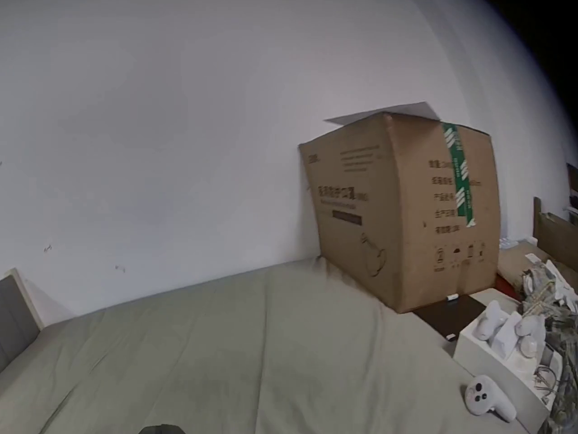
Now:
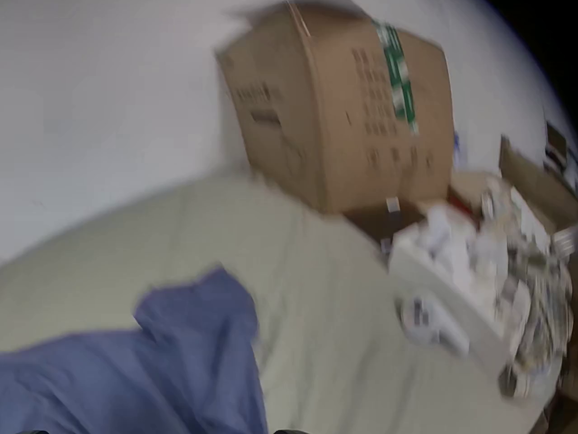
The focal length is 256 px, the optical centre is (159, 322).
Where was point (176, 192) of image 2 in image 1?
[257, 279]
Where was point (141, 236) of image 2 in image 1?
[230, 318]
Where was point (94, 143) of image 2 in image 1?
[184, 220]
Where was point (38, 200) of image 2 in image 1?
[121, 265]
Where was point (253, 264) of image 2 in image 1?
[345, 357]
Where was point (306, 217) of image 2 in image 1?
[383, 314]
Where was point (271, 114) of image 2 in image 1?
[354, 213]
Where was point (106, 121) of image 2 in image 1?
[197, 202]
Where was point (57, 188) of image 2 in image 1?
[142, 258]
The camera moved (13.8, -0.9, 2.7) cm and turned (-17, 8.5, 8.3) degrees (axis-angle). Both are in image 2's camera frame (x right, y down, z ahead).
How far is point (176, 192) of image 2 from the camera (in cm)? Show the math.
Same point in image 1: (257, 279)
Lens distortion: too large to triangulate
Estimated depth: about 89.7 cm
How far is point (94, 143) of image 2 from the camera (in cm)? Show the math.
Same point in image 1: (184, 220)
Lens distortion: too large to triangulate
Estimated depth: about 84.2 cm
